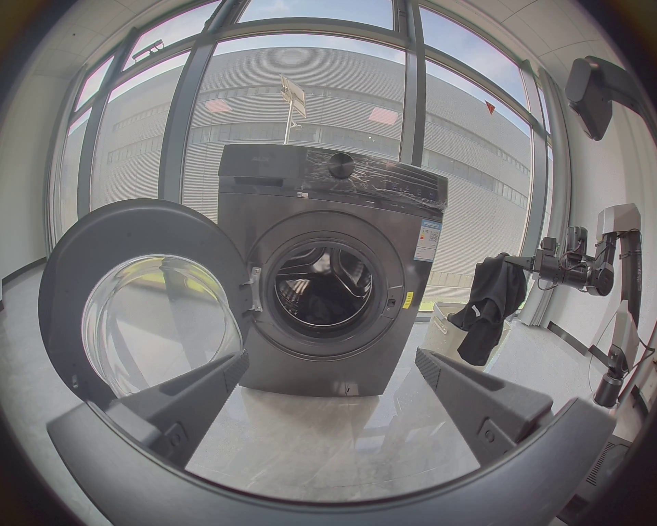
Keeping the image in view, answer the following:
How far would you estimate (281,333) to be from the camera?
0.508 m

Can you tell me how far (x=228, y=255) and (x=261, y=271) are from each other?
0.118m

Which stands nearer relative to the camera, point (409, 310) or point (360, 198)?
point (360, 198)

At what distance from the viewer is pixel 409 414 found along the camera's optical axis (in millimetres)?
541

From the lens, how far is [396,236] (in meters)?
0.431

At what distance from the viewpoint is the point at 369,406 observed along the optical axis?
58.3 centimetres

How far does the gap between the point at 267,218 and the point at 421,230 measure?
0.392 meters

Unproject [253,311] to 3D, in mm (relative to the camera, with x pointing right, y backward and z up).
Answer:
(-219, -486, -144)

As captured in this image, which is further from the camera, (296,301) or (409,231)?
(296,301)

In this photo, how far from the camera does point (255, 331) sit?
494 mm

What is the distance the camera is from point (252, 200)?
39.0cm

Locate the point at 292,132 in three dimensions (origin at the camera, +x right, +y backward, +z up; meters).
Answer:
(-0.212, -0.891, 0.766)

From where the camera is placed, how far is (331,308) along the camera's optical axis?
0.646 meters

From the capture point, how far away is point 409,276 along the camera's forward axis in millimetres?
467

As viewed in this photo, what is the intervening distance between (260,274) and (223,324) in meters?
0.176

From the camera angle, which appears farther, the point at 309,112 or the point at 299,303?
the point at 309,112

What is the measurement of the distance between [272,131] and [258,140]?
0.100m
